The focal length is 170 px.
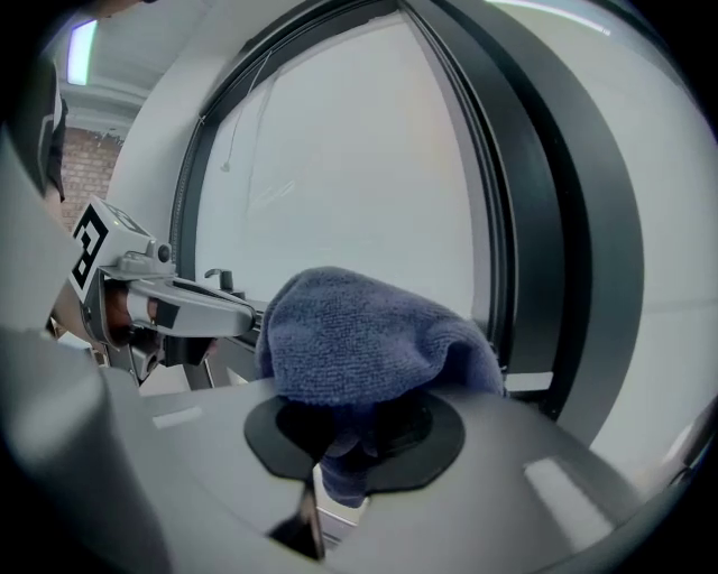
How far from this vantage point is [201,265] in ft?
1.45

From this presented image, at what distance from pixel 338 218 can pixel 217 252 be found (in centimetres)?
39.2

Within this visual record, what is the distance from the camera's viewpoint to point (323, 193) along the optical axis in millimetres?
222

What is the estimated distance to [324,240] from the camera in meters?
0.23

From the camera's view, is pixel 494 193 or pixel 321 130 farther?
pixel 321 130

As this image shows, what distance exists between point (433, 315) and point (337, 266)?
165mm

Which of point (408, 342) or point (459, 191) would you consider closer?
point (408, 342)

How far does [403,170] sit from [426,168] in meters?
0.03

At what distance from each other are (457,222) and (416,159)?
8.9cm

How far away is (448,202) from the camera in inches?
6.22

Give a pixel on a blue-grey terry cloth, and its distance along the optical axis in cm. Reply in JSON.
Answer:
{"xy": [365, 335], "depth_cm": 6.2}

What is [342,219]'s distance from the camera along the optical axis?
0.21m

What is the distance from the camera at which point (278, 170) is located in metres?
0.26

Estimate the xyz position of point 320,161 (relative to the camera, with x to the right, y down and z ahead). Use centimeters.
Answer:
(-5.9, -18.5, 22.2)

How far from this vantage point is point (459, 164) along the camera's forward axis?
148 millimetres

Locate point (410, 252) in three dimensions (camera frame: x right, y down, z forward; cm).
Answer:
(5.6, -3.4, 17.9)

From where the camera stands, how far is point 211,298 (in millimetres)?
109
